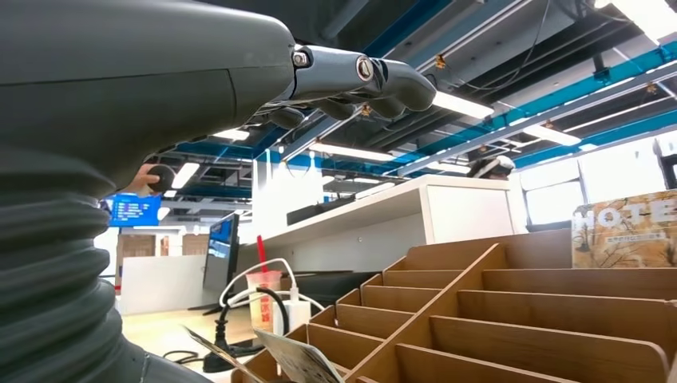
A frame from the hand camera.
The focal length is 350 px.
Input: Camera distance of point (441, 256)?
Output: About 27.4 cm.
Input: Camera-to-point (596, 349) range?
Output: About 11.7 cm.
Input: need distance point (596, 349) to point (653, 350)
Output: About 1.5 cm.
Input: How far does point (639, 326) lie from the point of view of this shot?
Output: About 12.6 cm.
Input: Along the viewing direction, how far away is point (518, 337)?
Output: About 14.0 cm.
